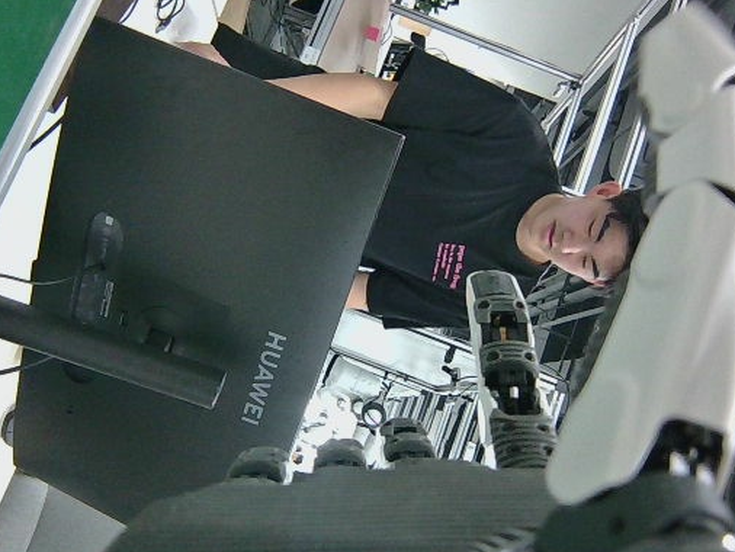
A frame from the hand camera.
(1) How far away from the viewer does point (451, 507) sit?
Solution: 8.5 cm
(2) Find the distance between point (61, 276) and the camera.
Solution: 69.3 cm
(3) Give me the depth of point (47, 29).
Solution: 25.7 cm
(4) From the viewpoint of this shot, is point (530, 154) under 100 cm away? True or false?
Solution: false
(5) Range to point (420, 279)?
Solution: 132.5 cm
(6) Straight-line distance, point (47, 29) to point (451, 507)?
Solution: 25.0 cm
